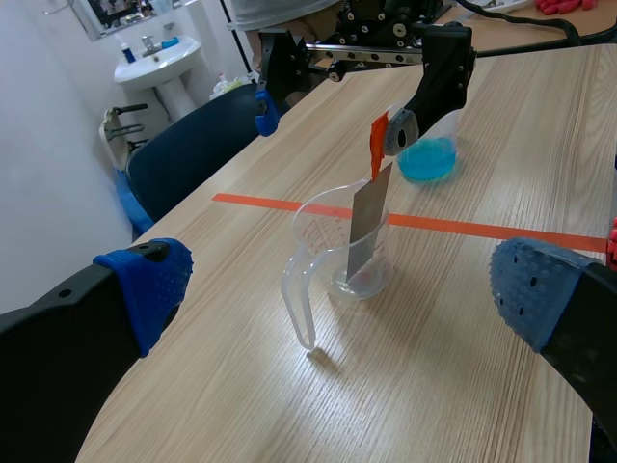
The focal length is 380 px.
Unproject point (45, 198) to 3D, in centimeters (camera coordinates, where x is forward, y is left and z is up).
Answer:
(130.0, 92.0, 14.3)

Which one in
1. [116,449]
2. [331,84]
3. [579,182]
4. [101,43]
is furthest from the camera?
[101,43]

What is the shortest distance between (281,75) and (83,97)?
2510 mm

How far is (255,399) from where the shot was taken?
1.081 feet

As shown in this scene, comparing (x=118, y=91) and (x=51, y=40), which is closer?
(x=51, y=40)

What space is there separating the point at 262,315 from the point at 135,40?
2.684 m

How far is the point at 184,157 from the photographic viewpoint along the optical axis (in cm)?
76.4

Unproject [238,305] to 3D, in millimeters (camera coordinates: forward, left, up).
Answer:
(427, 82, -74)

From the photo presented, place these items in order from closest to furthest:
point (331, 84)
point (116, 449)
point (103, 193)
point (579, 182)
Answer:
1. point (116, 449)
2. point (579, 182)
3. point (331, 84)
4. point (103, 193)

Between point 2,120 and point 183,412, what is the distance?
4.680 ft

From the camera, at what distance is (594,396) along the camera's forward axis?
0.079 m

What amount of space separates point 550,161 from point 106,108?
262.7 centimetres

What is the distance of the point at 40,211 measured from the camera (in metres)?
1.215

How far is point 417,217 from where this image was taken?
0.450 metres

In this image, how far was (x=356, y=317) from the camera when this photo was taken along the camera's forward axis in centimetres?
36.5

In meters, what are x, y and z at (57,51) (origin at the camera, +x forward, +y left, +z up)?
(2.169, 1.470, 1.088)

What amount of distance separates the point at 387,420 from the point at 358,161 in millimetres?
404

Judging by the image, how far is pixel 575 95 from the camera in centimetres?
55.7

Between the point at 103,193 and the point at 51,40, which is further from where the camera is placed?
the point at 51,40

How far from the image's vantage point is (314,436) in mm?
291

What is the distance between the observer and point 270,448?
0.963 ft

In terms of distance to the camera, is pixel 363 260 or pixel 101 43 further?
pixel 101 43

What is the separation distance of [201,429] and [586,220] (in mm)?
413
